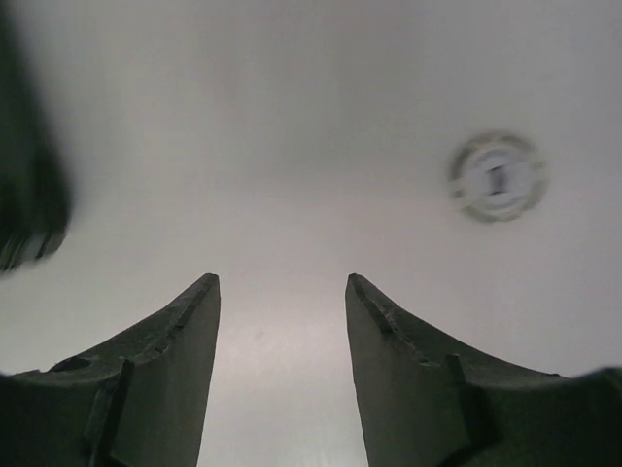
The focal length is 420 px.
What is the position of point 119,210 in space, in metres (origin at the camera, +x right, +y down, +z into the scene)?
(-0.099, -0.012, 0.211)

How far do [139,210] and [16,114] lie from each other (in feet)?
0.23

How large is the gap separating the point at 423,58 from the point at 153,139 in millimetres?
133

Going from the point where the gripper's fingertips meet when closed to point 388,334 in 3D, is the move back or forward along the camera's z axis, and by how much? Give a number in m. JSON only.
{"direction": "back", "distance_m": 0.057}

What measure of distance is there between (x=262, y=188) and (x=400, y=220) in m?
0.07

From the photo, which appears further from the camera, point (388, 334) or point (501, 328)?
point (501, 328)

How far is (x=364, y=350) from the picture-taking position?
0.379 ft

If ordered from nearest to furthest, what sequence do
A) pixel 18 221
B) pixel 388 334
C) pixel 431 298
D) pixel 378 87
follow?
pixel 388 334 → pixel 18 221 → pixel 378 87 → pixel 431 298

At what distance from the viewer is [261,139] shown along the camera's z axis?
0.660 feet

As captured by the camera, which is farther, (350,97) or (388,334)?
(350,97)

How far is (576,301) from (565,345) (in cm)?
2.4

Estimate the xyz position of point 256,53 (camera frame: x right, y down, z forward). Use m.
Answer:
(-0.026, -0.084, 0.193)

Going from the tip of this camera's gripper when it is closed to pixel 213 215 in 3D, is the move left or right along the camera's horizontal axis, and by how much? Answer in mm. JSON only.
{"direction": "left", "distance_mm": 39}

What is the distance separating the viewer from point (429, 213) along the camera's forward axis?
20.6 cm

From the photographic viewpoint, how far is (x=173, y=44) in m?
0.19

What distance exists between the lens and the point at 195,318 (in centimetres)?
10.4

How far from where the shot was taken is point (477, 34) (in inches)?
7.43

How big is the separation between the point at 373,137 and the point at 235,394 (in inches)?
6.13

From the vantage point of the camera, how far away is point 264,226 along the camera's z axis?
0.21 metres

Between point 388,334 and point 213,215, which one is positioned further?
point 213,215

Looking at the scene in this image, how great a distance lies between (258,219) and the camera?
210 millimetres

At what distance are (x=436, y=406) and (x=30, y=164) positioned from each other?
0.648ft

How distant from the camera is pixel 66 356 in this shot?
229 mm

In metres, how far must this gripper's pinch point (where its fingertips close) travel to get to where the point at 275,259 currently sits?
0.07

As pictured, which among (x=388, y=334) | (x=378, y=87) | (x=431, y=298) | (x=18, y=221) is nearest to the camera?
(x=388, y=334)

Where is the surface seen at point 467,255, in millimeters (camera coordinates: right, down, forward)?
(77, 11, 210)

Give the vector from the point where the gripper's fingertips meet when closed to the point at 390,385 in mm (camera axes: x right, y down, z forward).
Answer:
(27, 15, -60)
